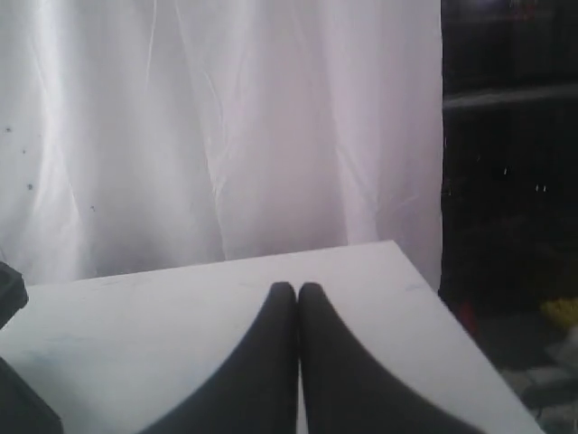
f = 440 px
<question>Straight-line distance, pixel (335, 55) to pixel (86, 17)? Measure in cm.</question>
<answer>Around 37 cm.</answer>
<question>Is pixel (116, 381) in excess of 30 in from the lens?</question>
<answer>No.</answer>
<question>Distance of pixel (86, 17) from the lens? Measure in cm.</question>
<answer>About 66 cm from the camera.</answer>
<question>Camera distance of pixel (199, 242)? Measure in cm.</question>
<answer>76 cm.</answer>
